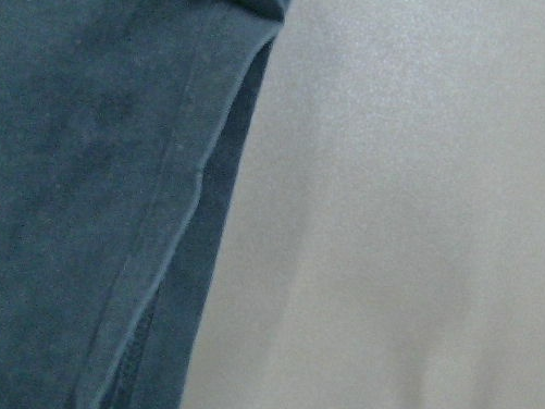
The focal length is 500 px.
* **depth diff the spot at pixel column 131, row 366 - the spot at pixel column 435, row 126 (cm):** -2.6
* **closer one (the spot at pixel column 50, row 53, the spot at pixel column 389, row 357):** spot at pixel column 50, row 53
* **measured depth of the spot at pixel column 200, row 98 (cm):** 15.3
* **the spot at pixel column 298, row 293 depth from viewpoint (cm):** 16.7
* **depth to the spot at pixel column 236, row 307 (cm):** 16.3
